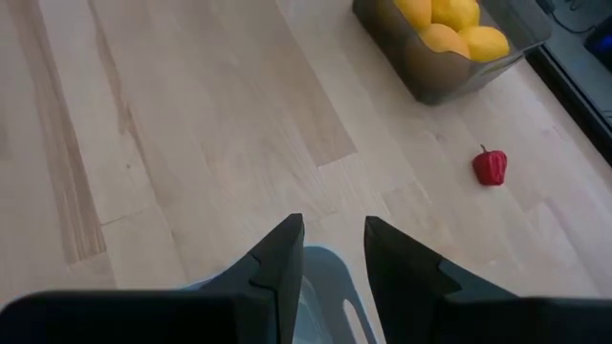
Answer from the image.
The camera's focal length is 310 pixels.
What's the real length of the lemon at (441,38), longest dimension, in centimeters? roughly 5.3 centimeters
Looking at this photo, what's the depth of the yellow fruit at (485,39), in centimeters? roughly 33.9 centimeters
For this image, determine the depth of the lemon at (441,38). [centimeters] roughly 31.8 centimeters
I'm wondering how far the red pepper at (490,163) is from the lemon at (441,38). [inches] roughly 5.5 inches
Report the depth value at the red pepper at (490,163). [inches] roughly 12.7 inches
